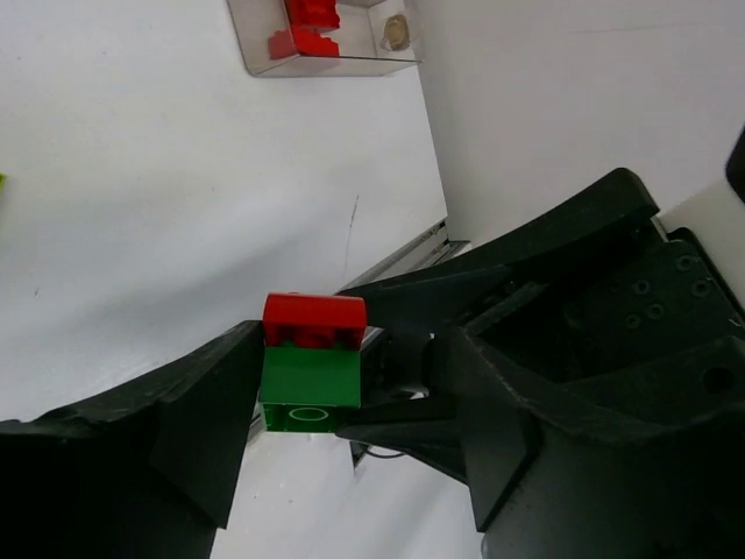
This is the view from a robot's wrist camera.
gripper has to go left to reach the green lego at (309, 384)? Answer yes or no.
=> Yes
